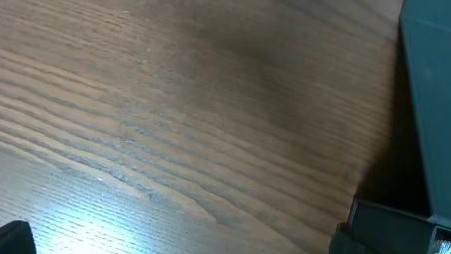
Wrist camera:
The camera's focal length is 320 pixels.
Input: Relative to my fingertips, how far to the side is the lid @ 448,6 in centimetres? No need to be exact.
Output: 24 right
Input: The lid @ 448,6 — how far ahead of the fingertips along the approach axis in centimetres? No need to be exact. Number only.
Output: 23
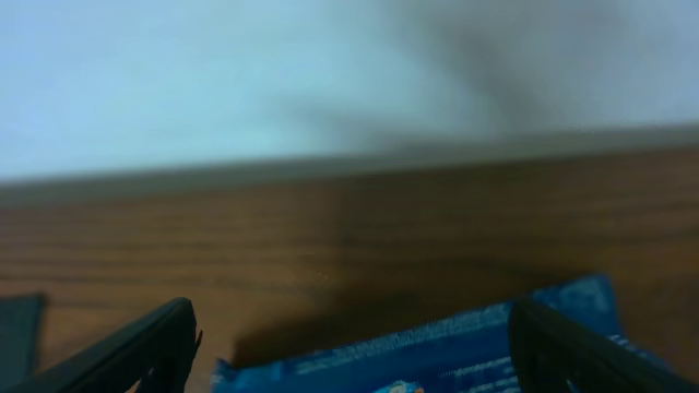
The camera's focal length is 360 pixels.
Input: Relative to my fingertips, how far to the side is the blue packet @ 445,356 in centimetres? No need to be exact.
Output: 4 right
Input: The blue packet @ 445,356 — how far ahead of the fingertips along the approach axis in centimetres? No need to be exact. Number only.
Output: 4
